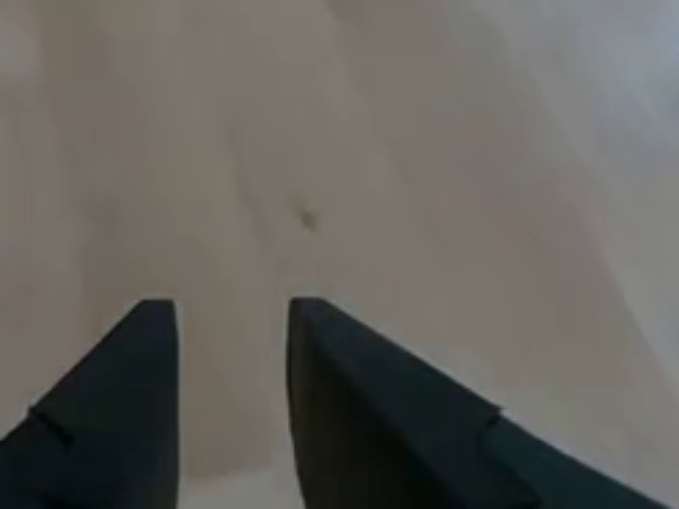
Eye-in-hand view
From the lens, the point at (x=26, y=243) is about 0.21 m away.
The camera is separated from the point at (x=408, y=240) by 0.23 m.
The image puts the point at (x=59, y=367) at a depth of 0.20 m.
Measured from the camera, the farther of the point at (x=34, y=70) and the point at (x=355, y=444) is the point at (x=34, y=70).
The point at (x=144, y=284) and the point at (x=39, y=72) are 0.07 m apart.
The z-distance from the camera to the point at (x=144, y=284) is 0.21 m.
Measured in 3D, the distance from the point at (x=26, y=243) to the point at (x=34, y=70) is 0.06 m.
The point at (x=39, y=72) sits 0.24 m from the camera.
